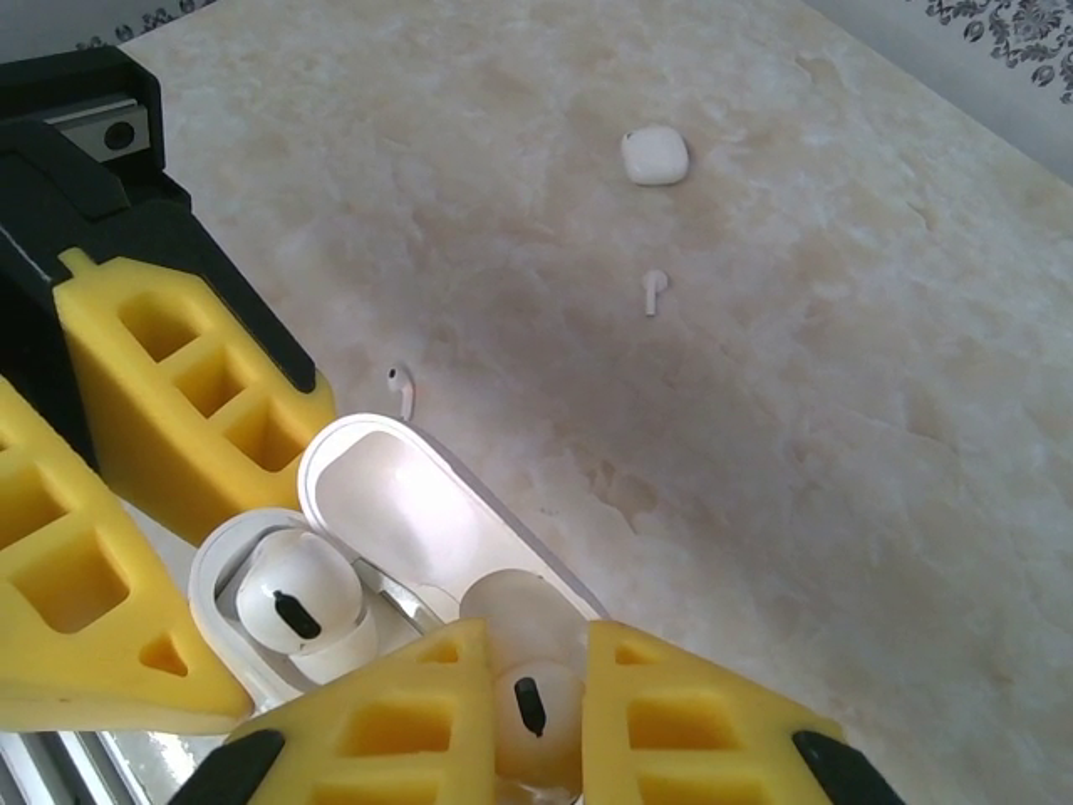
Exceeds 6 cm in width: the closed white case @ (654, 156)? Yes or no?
no

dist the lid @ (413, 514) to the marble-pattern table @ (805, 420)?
Looks like 35.7 cm.

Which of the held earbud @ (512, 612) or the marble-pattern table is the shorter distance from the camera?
The held earbud is closer.

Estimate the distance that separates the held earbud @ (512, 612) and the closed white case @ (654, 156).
Just about 43.1 cm.

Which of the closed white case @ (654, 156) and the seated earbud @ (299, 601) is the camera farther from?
The closed white case is the farther one.

